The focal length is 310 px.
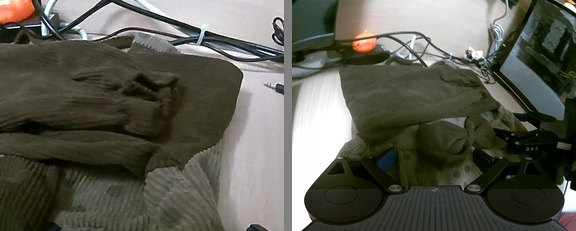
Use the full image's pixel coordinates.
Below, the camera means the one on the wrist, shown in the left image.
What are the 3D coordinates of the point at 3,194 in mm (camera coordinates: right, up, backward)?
(-63, -34, -132)

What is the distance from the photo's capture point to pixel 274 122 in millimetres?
242

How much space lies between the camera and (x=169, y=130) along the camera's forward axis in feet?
0.66

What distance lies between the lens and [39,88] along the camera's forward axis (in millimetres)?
213

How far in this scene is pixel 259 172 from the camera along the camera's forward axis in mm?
196

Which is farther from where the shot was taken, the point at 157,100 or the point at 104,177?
the point at 157,100

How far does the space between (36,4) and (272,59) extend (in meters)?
0.28

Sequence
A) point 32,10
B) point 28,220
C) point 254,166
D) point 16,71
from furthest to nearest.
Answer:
point 32,10 > point 16,71 > point 254,166 > point 28,220

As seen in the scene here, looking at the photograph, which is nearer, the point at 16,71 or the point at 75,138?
the point at 75,138

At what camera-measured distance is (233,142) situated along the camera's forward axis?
0.729 ft

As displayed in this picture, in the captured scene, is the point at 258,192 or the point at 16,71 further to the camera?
the point at 16,71

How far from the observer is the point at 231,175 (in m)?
0.19

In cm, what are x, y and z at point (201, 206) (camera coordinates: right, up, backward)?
(2.4, -3.6, -12.2)

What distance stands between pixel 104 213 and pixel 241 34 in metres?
0.27

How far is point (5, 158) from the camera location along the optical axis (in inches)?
6.49

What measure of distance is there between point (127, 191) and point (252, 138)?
116 mm

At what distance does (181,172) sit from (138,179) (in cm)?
3.1

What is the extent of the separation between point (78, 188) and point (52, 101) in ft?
0.20

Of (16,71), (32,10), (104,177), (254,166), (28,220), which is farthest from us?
(32,10)

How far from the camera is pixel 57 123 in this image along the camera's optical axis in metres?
0.18

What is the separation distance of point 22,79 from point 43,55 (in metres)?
0.03

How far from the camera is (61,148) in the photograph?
172mm

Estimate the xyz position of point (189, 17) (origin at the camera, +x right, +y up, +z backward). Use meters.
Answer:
(0.053, 0.110, -0.347)
